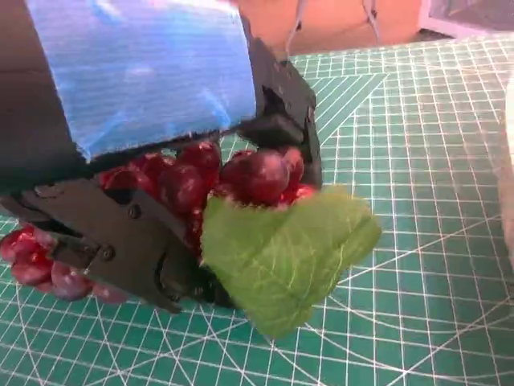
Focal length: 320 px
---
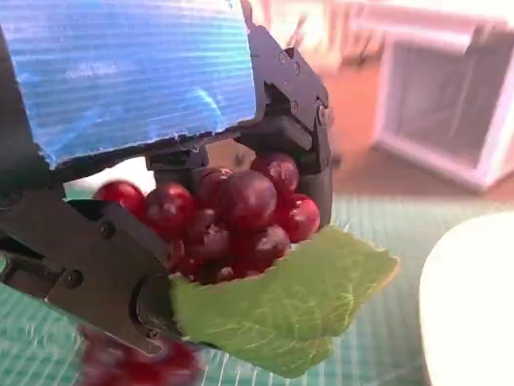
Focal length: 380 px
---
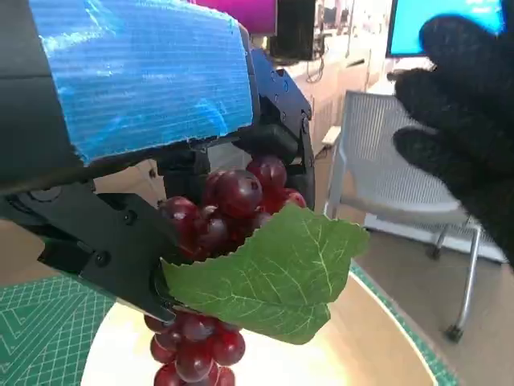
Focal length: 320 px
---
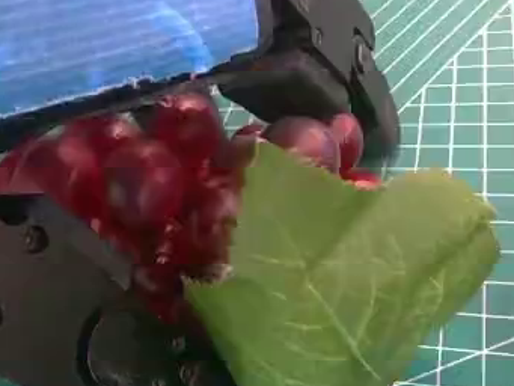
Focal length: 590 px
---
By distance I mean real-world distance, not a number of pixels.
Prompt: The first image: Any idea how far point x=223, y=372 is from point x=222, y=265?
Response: distance from point x=223, y=372 to point x=222, y=265 is roughly 54 millimeters

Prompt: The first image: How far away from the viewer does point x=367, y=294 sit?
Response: Judging by eye, point x=367, y=294 is 128 millimeters from the camera.

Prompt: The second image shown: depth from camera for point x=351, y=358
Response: Point x=351, y=358 has a depth from the camera of 223 millimeters.

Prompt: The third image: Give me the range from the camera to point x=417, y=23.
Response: The camera sees point x=417, y=23 at a depth of 1058 millimeters.

